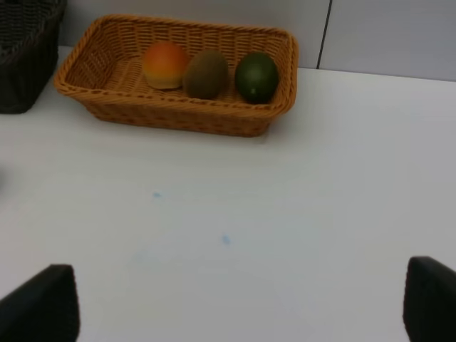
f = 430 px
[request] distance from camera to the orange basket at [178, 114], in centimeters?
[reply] 52.6 centimeters
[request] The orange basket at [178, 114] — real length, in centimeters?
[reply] 29.2 centimeters
